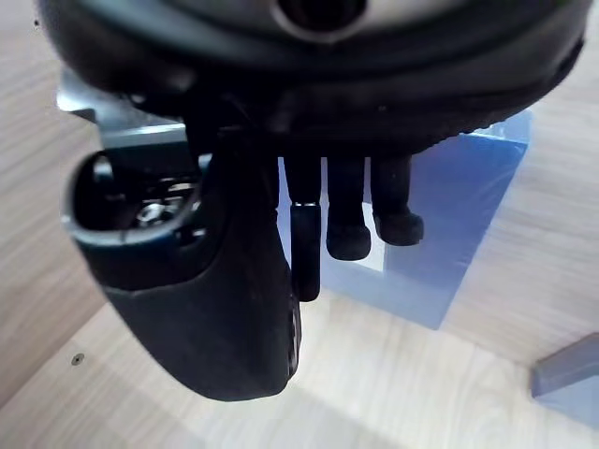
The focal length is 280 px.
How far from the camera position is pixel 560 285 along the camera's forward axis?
22.5 cm

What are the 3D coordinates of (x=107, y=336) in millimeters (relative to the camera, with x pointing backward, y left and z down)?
(-378, 263, 143)

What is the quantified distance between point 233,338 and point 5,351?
0.414 m

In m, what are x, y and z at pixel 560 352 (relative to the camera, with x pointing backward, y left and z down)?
(-0.282, -0.256, 0.124)

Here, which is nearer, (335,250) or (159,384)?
(335,250)

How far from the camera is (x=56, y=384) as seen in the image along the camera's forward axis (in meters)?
0.337

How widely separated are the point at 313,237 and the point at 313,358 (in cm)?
27.6

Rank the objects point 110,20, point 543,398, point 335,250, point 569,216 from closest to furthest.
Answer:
point 110,20 < point 335,250 < point 569,216 < point 543,398

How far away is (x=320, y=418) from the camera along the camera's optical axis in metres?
0.302

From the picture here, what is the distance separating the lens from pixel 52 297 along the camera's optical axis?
0.340 m

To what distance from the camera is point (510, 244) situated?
0.220 metres

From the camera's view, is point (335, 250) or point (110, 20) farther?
point (335, 250)

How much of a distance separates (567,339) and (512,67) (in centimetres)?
33.6

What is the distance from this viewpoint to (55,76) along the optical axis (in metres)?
0.264

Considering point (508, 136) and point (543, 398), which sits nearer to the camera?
point (508, 136)

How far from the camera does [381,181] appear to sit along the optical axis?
117 mm

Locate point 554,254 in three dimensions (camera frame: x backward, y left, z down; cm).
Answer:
(-20.7, -18.2, 1.9)

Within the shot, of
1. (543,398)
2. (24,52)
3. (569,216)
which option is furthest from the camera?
(543,398)

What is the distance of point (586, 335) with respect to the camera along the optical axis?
0.249 m

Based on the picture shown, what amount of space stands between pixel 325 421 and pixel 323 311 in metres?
0.126

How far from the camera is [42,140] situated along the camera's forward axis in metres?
0.274

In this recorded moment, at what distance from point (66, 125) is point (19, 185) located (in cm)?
7.4

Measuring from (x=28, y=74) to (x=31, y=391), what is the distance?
1.160 feet
